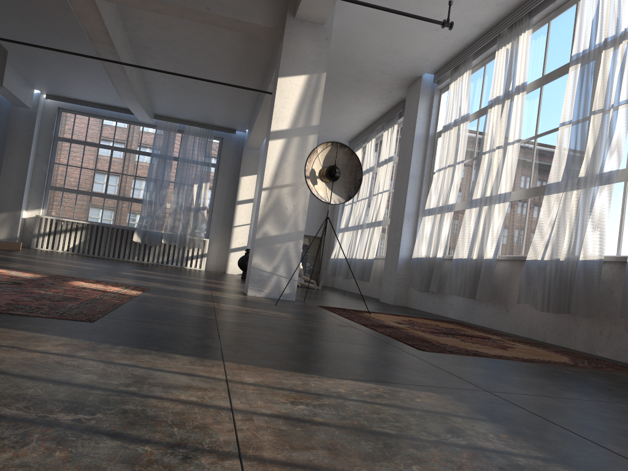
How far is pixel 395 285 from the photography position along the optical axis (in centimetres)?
918

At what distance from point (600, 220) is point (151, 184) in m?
12.4

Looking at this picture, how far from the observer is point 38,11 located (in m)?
8.80

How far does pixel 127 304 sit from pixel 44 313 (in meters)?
0.97

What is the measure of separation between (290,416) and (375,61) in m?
8.32

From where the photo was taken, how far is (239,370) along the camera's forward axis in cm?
205

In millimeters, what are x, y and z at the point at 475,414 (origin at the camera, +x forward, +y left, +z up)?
(1833, -468, -565)

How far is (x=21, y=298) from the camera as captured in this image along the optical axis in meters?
3.29

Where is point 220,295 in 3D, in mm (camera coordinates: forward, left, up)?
(5852, 1256, -523)

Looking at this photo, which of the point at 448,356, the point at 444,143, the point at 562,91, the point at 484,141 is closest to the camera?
the point at 448,356

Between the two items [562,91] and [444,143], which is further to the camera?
[444,143]

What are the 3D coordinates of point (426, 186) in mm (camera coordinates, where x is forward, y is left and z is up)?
(9256, -1523, 1044)

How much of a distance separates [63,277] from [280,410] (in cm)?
437

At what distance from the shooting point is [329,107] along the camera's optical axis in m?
11.8

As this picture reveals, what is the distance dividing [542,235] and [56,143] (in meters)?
13.1

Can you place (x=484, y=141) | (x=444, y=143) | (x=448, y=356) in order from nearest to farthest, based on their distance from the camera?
(x=448, y=356), (x=484, y=141), (x=444, y=143)

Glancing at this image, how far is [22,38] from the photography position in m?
10.2

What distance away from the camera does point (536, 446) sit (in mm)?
1543

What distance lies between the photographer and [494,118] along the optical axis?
703 centimetres

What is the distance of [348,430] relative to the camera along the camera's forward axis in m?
1.45

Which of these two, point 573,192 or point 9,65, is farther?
point 9,65

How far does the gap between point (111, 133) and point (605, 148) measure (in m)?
12.9

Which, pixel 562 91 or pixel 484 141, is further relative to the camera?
pixel 484 141
